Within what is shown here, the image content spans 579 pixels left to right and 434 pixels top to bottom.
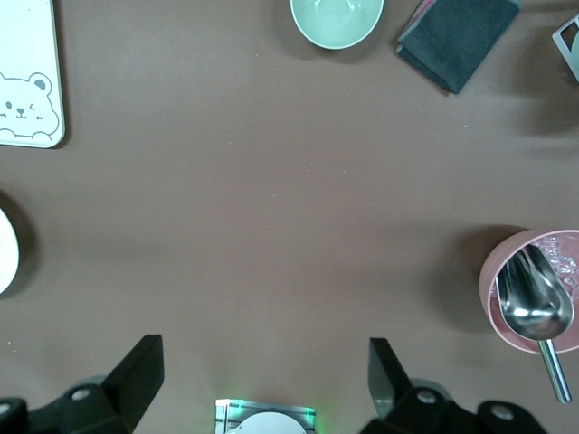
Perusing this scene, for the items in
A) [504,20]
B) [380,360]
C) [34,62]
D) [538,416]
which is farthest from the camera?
[538,416]

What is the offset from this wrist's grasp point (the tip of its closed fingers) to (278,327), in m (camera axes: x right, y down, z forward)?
(-0.014, 0.136, 0.462)

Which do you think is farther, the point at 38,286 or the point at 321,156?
the point at 38,286

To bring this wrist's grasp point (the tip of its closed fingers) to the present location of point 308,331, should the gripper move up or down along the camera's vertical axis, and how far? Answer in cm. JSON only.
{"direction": "down", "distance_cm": 14.3}

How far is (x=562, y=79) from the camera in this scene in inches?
20.04

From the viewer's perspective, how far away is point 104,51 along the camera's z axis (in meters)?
0.517

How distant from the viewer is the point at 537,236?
0.480 m

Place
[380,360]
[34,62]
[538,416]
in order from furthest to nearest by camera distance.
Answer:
1. [538,416]
2. [34,62]
3. [380,360]

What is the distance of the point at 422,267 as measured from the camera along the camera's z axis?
589 mm

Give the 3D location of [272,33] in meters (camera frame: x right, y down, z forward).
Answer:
(-0.028, -0.268, 0.505)

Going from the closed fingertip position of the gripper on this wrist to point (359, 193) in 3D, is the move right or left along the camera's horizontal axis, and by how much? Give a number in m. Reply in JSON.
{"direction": "right", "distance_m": 0.119}

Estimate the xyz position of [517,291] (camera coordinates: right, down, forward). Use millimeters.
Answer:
(342, 111, 525)

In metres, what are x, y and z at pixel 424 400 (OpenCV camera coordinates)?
(0.039, 0.053, 0.102)

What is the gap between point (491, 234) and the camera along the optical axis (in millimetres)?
571

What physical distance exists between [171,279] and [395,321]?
0.400m

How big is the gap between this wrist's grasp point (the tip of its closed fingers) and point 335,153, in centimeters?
42.2

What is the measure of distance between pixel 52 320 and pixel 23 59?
17.48 inches

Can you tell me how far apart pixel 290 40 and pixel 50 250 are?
0.532 m

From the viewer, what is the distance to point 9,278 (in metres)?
0.576

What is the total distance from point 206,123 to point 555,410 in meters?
0.812

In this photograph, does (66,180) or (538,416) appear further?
(538,416)

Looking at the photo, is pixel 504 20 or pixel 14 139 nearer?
pixel 504 20

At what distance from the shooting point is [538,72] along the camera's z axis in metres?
0.507

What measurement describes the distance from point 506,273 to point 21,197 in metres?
0.788

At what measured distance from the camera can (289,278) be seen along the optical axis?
0.601 metres

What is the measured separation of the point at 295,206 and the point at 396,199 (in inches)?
6.41

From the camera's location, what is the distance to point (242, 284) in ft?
1.990
